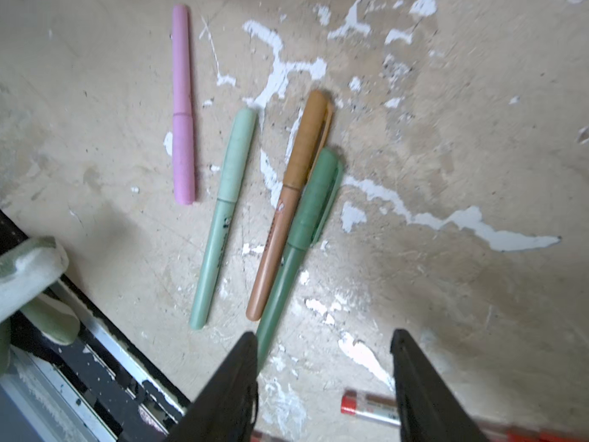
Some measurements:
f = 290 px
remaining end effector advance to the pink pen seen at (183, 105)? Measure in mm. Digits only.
137
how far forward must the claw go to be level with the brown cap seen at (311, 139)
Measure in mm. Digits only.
104
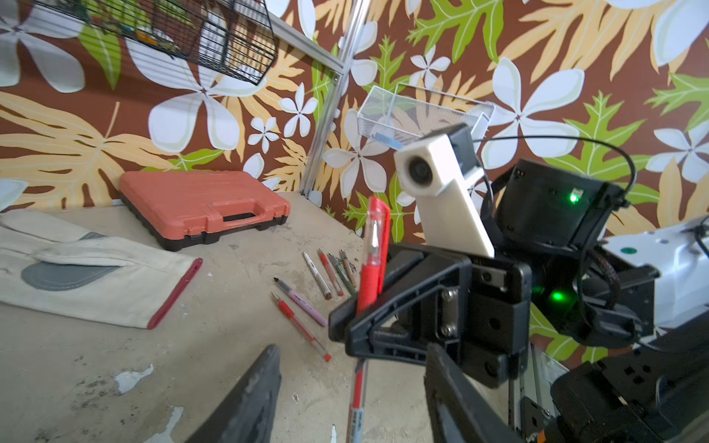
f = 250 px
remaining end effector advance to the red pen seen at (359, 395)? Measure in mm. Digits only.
18
